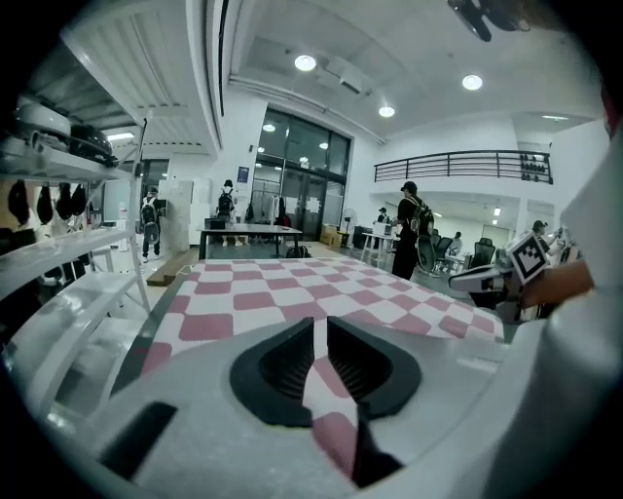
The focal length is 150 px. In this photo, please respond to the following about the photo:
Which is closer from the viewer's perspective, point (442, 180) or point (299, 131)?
point (442, 180)

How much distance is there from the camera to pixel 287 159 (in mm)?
4482

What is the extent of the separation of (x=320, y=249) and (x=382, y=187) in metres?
3.716

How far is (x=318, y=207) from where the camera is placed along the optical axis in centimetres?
545.6

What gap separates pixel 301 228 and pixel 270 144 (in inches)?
120.02

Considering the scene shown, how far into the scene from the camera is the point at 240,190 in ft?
12.483

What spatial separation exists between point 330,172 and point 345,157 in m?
1.125

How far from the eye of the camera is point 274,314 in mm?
255

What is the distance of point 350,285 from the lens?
436 mm

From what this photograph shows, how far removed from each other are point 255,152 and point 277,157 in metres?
0.790

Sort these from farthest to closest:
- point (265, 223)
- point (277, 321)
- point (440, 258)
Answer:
point (265, 223) > point (440, 258) > point (277, 321)

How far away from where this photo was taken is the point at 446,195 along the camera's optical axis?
3.626m

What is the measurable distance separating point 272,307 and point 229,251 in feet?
10.709

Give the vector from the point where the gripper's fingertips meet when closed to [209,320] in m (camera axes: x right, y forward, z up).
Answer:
(-0.185, 0.089, -0.068)

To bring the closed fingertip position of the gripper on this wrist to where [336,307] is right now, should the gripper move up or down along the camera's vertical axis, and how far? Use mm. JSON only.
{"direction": "down", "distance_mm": 78}

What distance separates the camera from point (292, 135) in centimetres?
437.0

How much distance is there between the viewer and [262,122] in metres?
3.580

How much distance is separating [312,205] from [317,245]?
1.536 m

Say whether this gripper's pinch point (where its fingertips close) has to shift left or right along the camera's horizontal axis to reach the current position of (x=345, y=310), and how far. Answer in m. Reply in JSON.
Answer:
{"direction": "right", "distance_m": 0.055}

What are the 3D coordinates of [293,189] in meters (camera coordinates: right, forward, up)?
(-0.772, 4.852, 1.997)

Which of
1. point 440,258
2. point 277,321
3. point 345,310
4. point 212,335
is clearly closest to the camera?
point 212,335

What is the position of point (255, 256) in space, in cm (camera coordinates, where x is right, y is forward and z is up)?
(-126.6, 295.1, -20.0)

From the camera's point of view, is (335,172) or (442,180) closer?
(442,180)

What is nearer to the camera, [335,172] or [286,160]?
[286,160]

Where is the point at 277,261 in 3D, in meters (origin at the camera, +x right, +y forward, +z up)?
(-0.150, 0.568, -0.057)

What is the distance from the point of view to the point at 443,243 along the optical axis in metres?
3.046

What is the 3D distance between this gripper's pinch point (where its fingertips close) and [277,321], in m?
0.166
